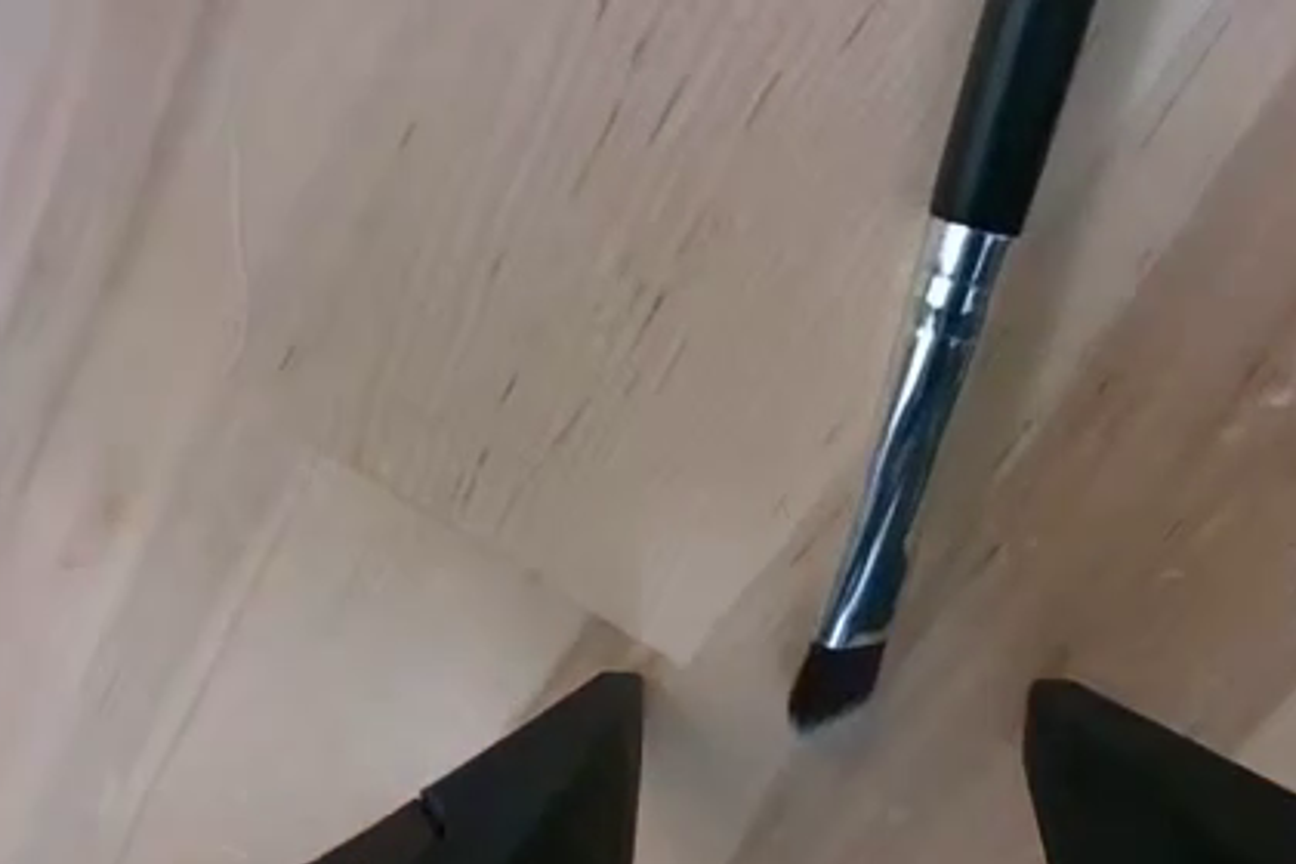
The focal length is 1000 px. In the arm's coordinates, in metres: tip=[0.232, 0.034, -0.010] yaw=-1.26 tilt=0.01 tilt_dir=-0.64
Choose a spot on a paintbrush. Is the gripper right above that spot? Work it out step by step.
Paintbrush: at (976, 152)
Going straight down, the gripper lands at: (839, 741)
Offset right in the picture ≈ 0.008 m
Offset up in the picture ≈ 0.060 m
Picture right, in the arm's axes = (cos(yaw), sin(yaw)) = (cos(-1.26), sin(-1.26)) = (0.306, -0.952)
Picture up, in the arm's axes = (-sin(yaw), cos(yaw)) = (0.952, 0.306)
Move = offset right · picture right + offset up · picture up = 0.008 · (0.306, -0.952) + 0.060 · (0.952, 0.306) = (0.060, 0.011) m
New position = tip + move = (0.232, 0.034) + (0.060, 0.011) = (0.292, 0.045) m
Distance to move = √(0.060² + 0.011²) = 0.061 m
Lined up (within 0.02 m)? 0.061 ≥ 0.02, so no
